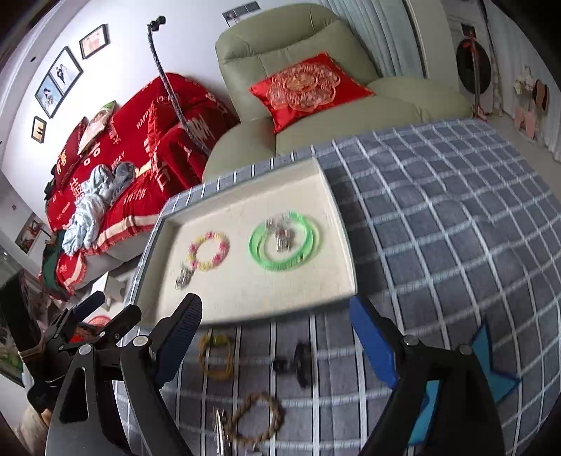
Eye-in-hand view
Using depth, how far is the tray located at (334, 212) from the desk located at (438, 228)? 4.8 inches.
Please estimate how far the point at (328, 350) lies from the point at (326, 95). 31.4 inches.
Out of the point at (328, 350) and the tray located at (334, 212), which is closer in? The point at (328, 350).
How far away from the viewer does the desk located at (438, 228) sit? 7.1 inches.
